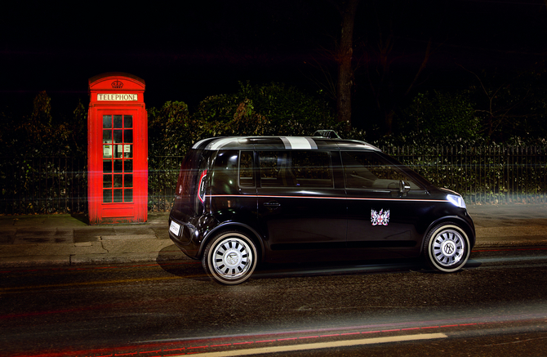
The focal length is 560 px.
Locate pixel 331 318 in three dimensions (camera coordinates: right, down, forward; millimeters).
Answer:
(566, 1372, 5508)

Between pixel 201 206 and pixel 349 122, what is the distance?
8741 millimetres

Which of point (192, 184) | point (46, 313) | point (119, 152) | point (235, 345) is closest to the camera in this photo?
point (235, 345)

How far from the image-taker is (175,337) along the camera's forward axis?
4.93 m

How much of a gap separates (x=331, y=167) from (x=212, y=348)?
3.18 meters

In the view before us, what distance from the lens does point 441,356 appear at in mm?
4531

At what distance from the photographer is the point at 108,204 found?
35.8ft

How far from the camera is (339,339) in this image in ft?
16.1

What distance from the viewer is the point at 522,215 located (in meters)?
12.8

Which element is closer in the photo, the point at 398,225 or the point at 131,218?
the point at 398,225

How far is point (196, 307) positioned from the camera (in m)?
5.87

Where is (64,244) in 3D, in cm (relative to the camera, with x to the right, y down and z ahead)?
(-331, 105, 889)

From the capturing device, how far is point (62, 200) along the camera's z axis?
12.1m

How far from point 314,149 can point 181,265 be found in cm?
257

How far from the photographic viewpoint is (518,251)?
29.9ft

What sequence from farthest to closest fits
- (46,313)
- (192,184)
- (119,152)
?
(119,152) > (192,184) > (46,313)

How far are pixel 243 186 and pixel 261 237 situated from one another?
0.65 meters

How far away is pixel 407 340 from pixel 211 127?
360 inches

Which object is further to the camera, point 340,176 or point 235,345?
point 340,176

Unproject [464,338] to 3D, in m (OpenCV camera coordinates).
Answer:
(1.68, 1.41, 4.93)

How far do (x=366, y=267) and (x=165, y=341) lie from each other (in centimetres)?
367

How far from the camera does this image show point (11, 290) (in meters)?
6.51
